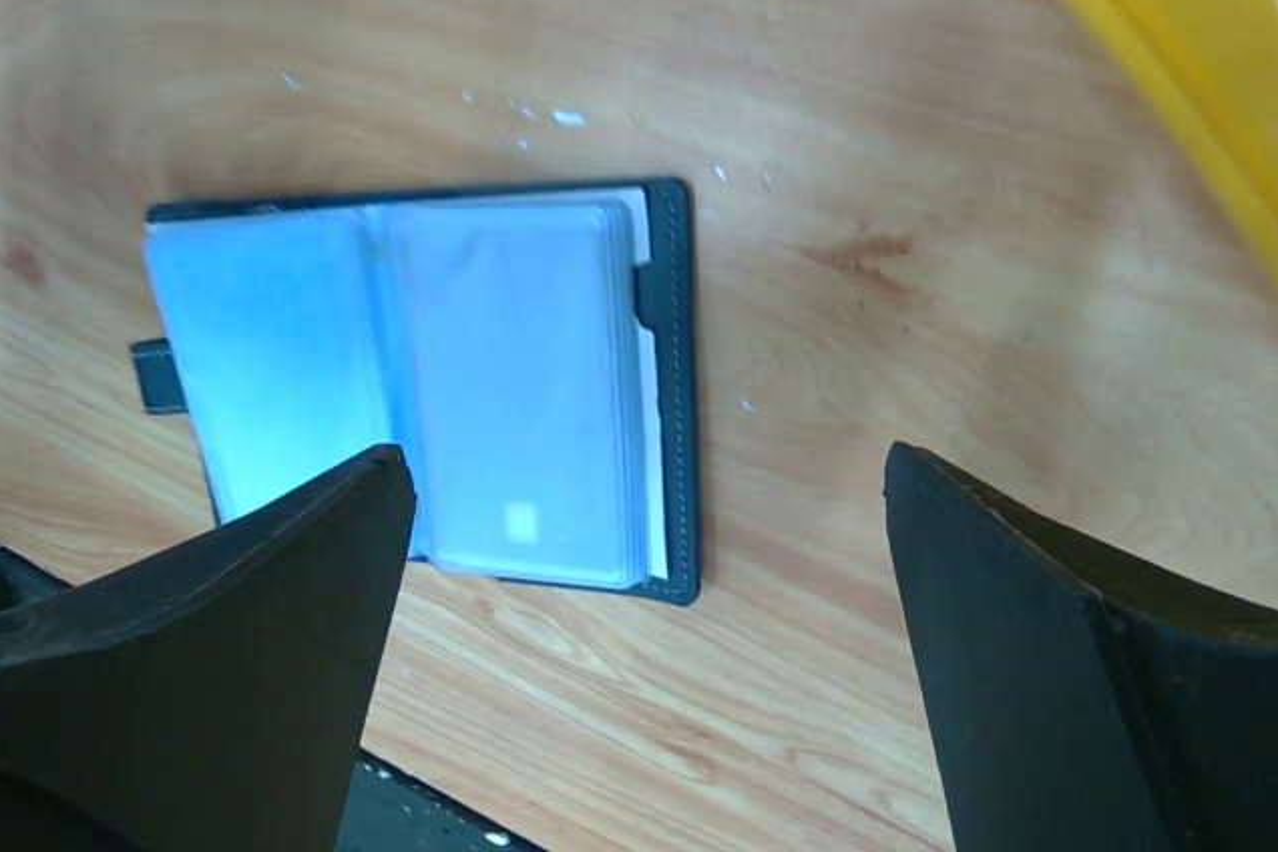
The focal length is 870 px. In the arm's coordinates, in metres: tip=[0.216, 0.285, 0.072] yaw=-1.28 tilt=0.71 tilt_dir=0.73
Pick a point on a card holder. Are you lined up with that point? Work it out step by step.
Card holder: pixel (545, 465)
Spot straight below the gripper: (712, 382)
Offset right in the image ≈ -0.040 m
Offset up in the image ≈ -0.021 m
Image right, in the arm's axes = (cos(yaw), sin(yaw)) = (cos(-1.28), sin(-1.28)) = (0.287, -0.958)
Image up, in the arm's axes = (-sin(yaw), cos(yaw)) = (0.958, 0.287)
Move = offset right × image right + offset up × image up = -0.040 × (0.287, -0.958) + (-0.021) × (0.958, 0.287) = (-0.032, 0.032) m
Target = tip + move = (0.216, 0.285) + (-0.032, 0.032) = (0.184, 0.317) m
Distance to move = √((-0.032)² + 0.032²) = 0.045 m
Lined up (within 0.02 m)? 0.045 ≥ 0.02, so no
